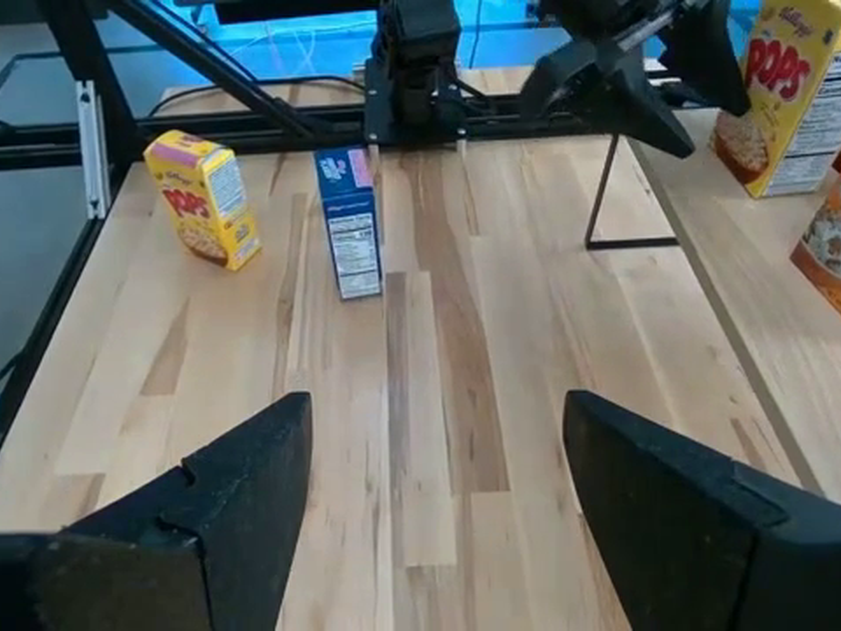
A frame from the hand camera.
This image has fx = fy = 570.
[request] With pixel x increasing to the right, is the image centre's x minus the yellow cereal box seen at (x=191, y=165)'s x-coordinate negative or positive?
[reply] positive
[request] Which side of centre would the yellow cereal box seen at (x=191, y=165) appear on in a copy of this photo wrongly mirrored left-to-right twice, left or right?
[reply] left
